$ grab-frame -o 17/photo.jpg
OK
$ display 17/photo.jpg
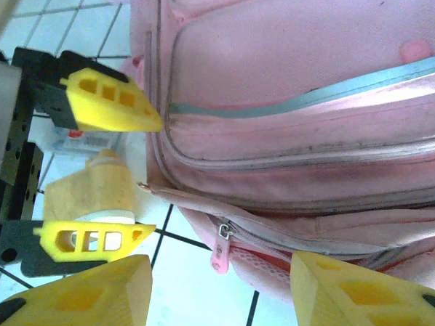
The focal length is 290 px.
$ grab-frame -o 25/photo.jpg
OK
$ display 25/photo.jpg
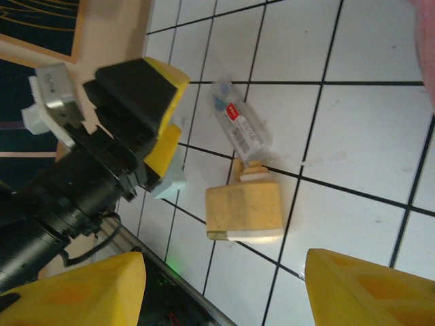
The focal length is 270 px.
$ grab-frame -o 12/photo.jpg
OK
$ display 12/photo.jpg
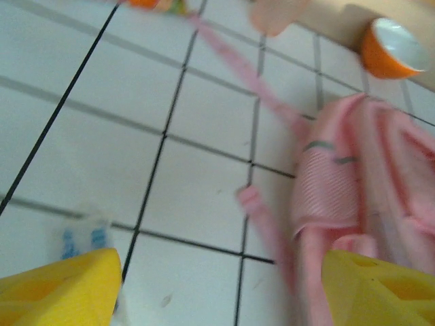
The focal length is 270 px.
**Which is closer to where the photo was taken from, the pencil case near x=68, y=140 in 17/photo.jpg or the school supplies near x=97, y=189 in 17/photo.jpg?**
The school supplies.

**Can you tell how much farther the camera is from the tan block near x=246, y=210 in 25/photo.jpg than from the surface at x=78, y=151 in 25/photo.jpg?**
6.5 centimeters.

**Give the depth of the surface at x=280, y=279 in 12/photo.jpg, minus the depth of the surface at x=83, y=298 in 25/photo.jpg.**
19.1 centimeters.

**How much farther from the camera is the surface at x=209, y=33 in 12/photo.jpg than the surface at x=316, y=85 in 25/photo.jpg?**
8.7 centimeters.

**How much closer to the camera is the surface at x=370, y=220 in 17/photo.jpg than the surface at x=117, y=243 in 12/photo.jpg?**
5.7 centimeters.

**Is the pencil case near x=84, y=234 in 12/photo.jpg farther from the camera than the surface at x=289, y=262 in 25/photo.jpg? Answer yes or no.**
No.

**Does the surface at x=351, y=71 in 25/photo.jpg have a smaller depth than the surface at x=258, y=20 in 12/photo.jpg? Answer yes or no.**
Yes.

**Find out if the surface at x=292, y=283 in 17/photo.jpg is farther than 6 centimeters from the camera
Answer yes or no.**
Yes.

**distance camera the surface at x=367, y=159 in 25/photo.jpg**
24.0 centimeters.

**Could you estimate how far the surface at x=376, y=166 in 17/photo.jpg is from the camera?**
17.0 centimeters.

